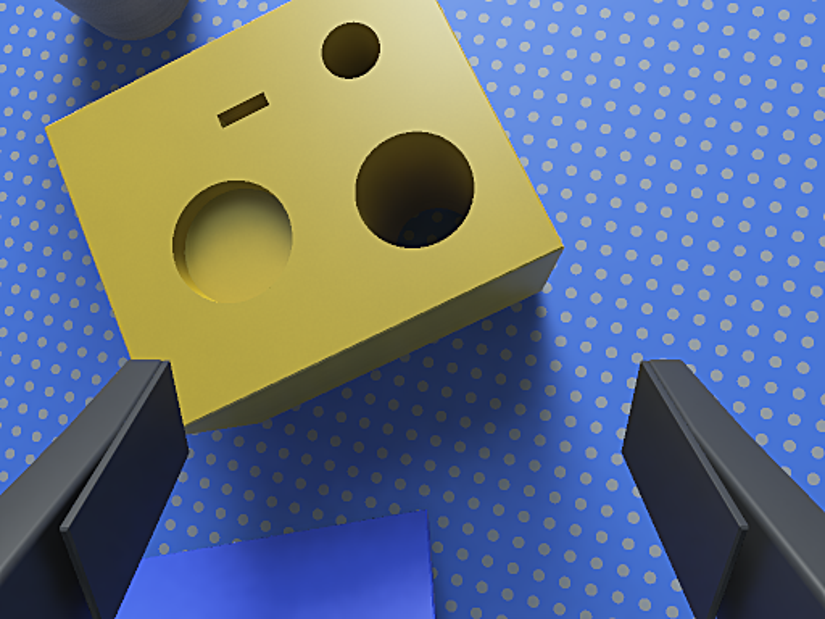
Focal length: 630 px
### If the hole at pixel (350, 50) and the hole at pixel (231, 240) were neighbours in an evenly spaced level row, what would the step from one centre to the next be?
Around 6.0 cm.

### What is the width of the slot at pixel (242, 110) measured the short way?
Around 0.4 cm.

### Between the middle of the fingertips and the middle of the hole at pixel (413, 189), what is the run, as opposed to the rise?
Around 5.4 cm.

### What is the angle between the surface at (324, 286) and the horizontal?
Around 0°.

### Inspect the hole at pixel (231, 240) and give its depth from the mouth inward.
Around 0.7 cm.

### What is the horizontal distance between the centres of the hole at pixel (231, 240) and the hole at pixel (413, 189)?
Around 5.0 cm.

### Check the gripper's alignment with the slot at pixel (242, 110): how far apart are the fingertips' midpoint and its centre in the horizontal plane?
Around 9.4 cm.

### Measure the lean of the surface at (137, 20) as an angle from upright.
Around 7°.

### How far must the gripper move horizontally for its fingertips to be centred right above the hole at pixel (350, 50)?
Around 9.6 cm.

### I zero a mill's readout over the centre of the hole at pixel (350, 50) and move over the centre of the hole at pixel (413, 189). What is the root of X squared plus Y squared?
Around 4.3 cm.

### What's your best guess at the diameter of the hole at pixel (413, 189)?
Around 3.1 cm.

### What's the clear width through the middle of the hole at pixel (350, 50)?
Around 1.6 cm.

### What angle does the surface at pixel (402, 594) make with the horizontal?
Around 44°.

